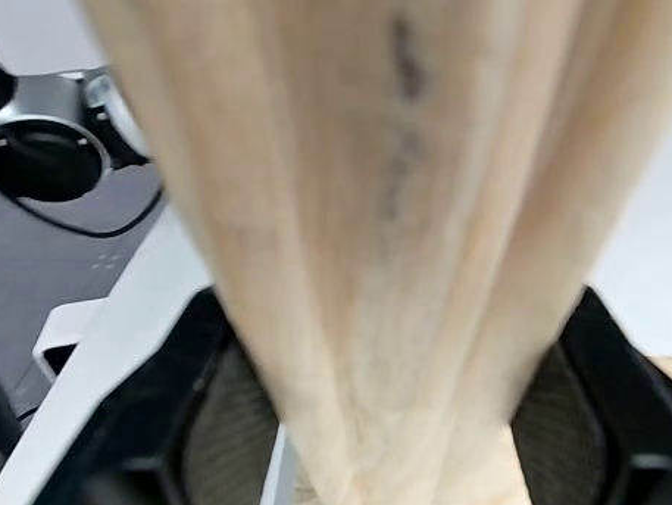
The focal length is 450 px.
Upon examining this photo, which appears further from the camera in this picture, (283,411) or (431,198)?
(283,411)

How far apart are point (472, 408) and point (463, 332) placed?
0.019m

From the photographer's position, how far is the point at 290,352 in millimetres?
66

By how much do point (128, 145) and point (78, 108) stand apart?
0.040m

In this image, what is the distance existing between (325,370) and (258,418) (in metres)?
0.013

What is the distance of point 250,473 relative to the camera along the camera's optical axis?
6.8 centimetres

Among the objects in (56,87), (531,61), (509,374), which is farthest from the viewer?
(56,87)

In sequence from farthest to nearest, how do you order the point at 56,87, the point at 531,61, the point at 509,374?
the point at 56,87
the point at 509,374
the point at 531,61

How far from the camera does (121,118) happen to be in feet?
1.154

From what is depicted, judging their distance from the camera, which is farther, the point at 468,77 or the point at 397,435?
the point at 397,435

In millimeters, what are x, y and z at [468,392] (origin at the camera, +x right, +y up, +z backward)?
(21, -22, -68)

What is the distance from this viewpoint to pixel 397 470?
8.6cm

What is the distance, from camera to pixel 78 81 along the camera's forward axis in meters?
0.359

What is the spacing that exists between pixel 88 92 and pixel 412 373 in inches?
14.58

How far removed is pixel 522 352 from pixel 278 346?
35mm

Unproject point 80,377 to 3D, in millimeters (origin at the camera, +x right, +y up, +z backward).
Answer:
(-168, -83, -309)

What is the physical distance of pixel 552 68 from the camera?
44mm

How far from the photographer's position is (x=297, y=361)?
6.7 cm

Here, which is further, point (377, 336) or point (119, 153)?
point (119, 153)

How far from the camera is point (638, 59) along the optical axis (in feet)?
0.140

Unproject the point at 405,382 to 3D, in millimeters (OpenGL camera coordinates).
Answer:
(10, -19, -66)

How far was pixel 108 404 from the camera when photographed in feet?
0.196
